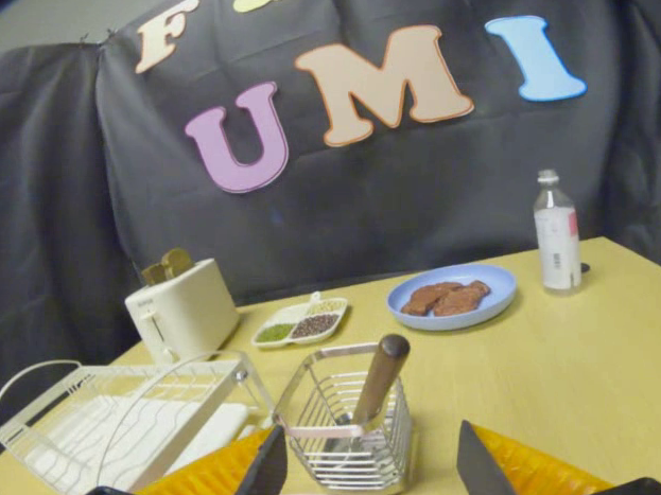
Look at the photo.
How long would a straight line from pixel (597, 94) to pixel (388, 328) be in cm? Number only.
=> 75.4
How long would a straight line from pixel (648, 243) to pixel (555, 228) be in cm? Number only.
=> 45.4
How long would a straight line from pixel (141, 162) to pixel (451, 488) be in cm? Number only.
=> 118.0
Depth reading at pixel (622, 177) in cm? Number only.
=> 56.6
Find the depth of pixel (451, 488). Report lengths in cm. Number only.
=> 17.2
